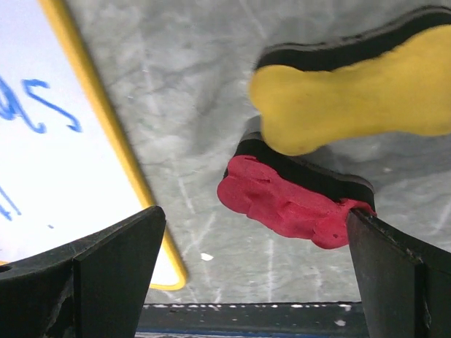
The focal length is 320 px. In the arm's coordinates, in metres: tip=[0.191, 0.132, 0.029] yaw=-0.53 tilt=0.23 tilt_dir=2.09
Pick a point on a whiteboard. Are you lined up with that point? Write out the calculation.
Whiteboard: pixel (48, 180)
Where the gripper would land: (256, 211)
Offset right in the image ~ -0.135 m
Offset up in the image ~ -0.019 m (measured parallel to the ground, though from here the point appears above the landing spot)
Image right, in the arm's axes = (cos(yaw), sin(yaw)) = (cos(-0.53), sin(-0.53)) = (0.863, -0.506)
Image up, in the arm's axes = (-sin(yaw), cos(yaw)) = (0.506, 0.863)
Move = offset right * image right + offset up * image up = -0.135 * (0.863, -0.506) + (-0.019) * (0.506, 0.863) = (-0.126, 0.052) m
Goal = tip + move = (0.191, 0.132) + (-0.126, 0.052) = (0.065, 0.184) m
Distance to move = sqrt((-0.126)**2 + 0.052**2) = 0.136 m
Lined up (within 0.02 m)? 0.136 >= 0.02, so no
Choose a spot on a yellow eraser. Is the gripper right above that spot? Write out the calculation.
Yellow eraser: pixel (379, 82)
Where the gripper would land: (256, 211)
Offset right in the image ~ 0.042 m
Offset up in the image ~ 0.067 m
Image right, in the arm's axes = (cos(yaw), sin(yaw)) = (cos(-0.53), sin(-0.53)) = (0.863, -0.506)
Image up, in the arm's axes = (-sin(yaw), cos(yaw)) = (0.506, 0.863)
Move = offset right * image right + offset up * image up = 0.042 * (0.863, -0.506) + 0.067 * (0.506, 0.863) = (0.070, 0.037) m
Goal = tip + move = (0.191, 0.132) + (0.070, 0.037) = (0.261, 0.169) m
Distance to move = sqrt(0.070**2 + 0.037**2) = 0.079 m
Lined up (within 0.02 m)? 0.079 >= 0.02, so no
